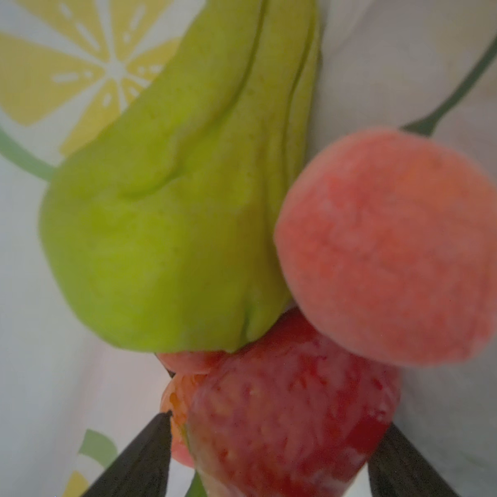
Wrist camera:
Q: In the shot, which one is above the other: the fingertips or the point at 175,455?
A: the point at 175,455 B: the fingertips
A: B
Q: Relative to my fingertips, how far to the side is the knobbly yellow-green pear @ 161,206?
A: 0.019m left
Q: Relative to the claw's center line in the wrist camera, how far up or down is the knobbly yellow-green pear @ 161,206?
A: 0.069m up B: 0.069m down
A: A
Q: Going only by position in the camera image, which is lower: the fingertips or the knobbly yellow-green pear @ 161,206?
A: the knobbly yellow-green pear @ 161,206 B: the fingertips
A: B
